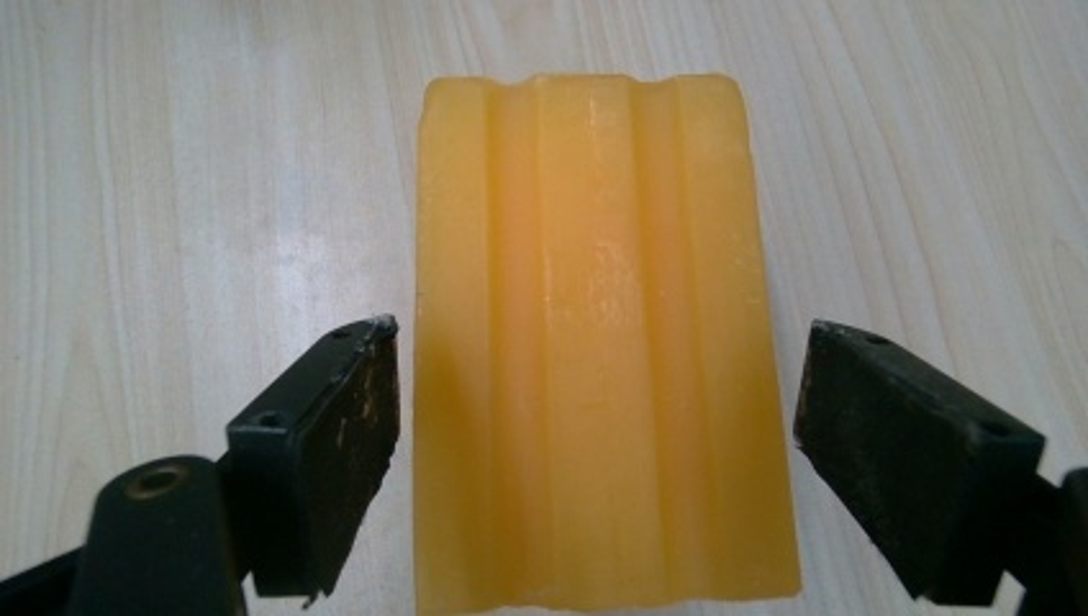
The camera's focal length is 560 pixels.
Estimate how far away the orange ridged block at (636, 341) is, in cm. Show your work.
Real size: about 7.0 cm
Edges: (417, 347), (771, 338)
Size in the image = sqrt((771 - 417)^2 + (347 - 338)^2) = 354 px
Depth = focal length * real size / size in the image = 560 * 7.0 / 354 = 11.1 cm
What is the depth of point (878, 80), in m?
0.216
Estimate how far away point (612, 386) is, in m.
0.108
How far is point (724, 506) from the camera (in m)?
0.104
